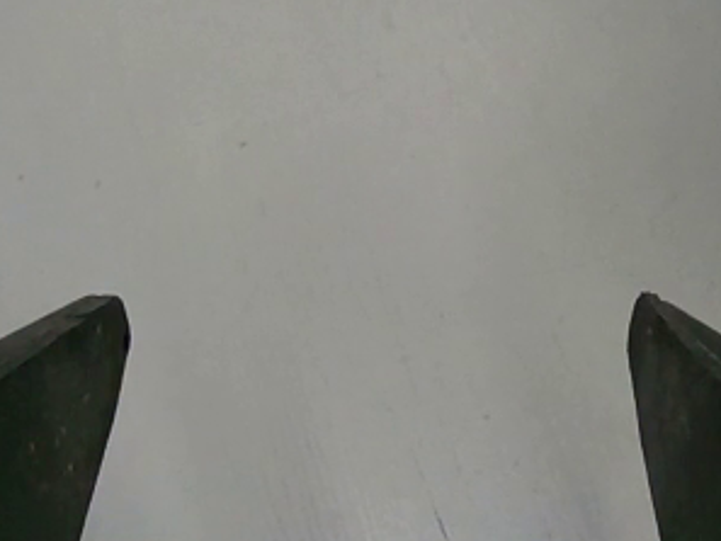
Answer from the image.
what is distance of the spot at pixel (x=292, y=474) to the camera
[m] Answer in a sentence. Relative to the camera, the spot at pixel (x=292, y=474) sits at a depth of 0.356 meters.
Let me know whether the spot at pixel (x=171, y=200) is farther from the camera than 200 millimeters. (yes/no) Yes.
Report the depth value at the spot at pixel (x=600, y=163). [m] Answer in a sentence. The spot at pixel (x=600, y=163) appears at a camera distance of 0.353 meters.
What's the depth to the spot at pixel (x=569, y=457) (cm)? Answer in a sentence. The spot at pixel (x=569, y=457) sits 33.1 centimeters from the camera.
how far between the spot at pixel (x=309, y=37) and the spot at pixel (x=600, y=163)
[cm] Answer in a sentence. The vector from the spot at pixel (x=309, y=37) to the spot at pixel (x=600, y=163) has a length of 13.5 centimeters.
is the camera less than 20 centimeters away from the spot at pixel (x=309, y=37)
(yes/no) No.
